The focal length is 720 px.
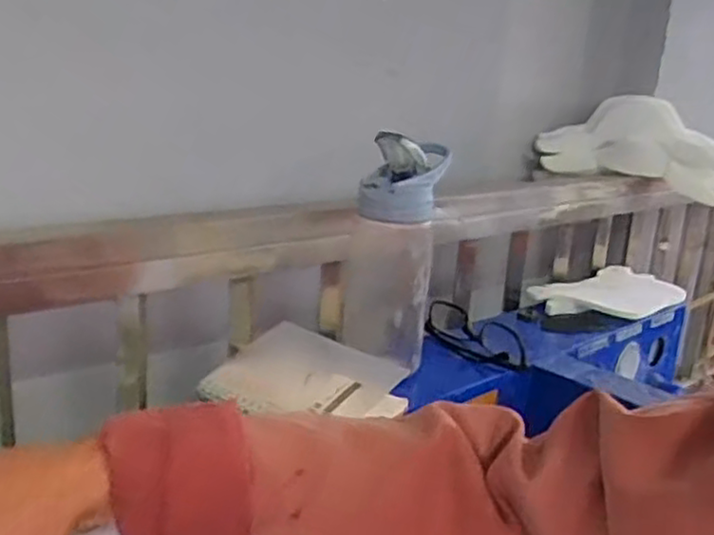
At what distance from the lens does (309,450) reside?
371mm

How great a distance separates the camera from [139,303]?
1.772 feet

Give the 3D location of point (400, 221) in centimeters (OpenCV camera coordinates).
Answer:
(3.7, -3.9, 61.6)

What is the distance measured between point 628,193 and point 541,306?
23.9 centimetres

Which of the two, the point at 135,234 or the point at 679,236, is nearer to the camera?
the point at 135,234

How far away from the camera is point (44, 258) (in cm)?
47.5

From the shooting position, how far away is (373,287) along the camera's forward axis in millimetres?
705

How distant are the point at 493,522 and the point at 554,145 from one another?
0.795 m

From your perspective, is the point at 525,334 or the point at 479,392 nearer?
the point at 479,392

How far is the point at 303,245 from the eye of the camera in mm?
633

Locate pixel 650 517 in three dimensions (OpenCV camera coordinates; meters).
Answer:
(0.117, 0.099, 0.286)

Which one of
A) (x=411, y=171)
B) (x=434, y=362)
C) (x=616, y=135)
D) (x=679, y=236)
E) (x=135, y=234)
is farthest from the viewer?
(x=679, y=236)

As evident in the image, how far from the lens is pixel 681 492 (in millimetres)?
283

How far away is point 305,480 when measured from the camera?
363 mm

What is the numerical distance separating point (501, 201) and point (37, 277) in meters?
0.503

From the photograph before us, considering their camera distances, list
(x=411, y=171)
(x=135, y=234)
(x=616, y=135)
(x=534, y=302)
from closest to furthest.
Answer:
(x=135, y=234)
(x=411, y=171)
(x=534, y=302)
(x=616, y=135)

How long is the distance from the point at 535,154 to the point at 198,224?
0.665 meters

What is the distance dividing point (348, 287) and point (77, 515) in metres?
0.408

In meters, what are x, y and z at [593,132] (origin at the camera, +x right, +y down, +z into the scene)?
(0.344, -0.197, 1.049)

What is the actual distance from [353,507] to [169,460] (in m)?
0.093

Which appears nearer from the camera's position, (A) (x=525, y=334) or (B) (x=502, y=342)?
(B) (x=502, y=342)

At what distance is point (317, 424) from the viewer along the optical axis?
381 mm

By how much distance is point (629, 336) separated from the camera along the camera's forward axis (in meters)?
0.855
